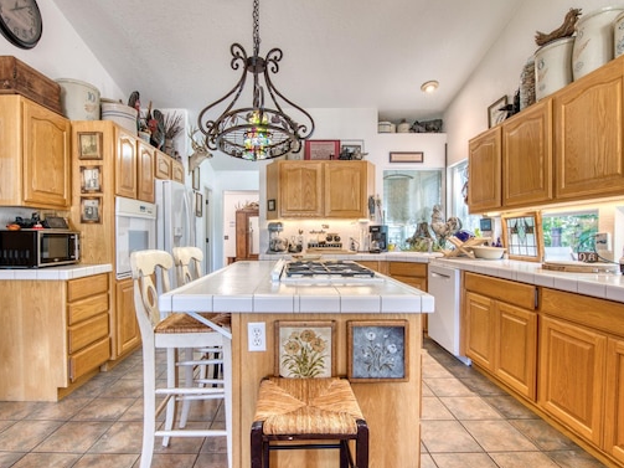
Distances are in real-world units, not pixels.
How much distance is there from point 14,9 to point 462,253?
163 inches

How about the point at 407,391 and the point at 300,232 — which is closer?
the point at 407,391

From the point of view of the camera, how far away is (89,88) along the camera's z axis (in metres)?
2.89

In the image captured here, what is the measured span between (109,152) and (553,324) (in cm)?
336

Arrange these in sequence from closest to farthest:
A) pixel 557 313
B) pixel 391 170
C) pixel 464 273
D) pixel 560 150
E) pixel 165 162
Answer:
pixel 557 313 → pixel 560 150 → pixel 464 273 → pixel 165 162 → pixel 391 170

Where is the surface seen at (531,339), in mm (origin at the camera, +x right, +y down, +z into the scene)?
(1307, 635, 2122)

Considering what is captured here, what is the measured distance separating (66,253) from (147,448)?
182 cm

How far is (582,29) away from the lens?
2248 mm

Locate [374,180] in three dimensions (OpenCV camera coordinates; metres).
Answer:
(0.81, -0.70, 4.65)

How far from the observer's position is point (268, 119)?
175cm

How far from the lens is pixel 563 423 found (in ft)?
6.19

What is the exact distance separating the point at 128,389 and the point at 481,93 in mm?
4425

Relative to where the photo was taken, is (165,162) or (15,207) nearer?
(15,207)

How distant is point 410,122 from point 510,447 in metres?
4.22

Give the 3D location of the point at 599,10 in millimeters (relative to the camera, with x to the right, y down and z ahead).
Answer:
(1703, -1325, 2195)

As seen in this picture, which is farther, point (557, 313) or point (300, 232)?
point (300, 232)

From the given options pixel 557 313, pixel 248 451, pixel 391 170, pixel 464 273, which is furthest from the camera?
pixel 391 170

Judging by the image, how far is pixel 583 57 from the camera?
224 centimetres

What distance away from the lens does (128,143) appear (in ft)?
10.2

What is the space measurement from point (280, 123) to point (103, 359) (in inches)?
92.6

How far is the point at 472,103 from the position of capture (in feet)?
13.5

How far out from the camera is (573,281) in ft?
5.88

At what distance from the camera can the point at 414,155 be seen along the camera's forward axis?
4738mm
